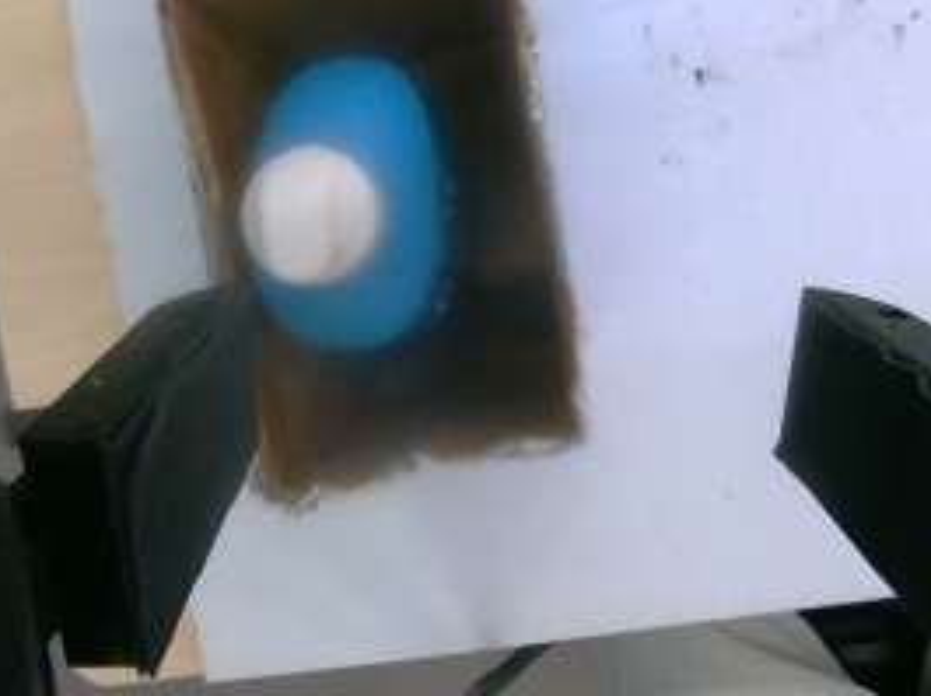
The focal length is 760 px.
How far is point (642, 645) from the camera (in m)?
0.51
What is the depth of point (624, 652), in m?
0.52
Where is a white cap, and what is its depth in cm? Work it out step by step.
Position in the image: (313, 204)
Endpoints: (311, 145), (311, 285)
Apparent size = 285 - 145 = 140 px
Physical size ~ 3.3 cm
Depth = focal length * physical size / apparent size = 760 * 3.3 / 140 = 17.9 cm
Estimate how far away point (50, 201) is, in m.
0.41
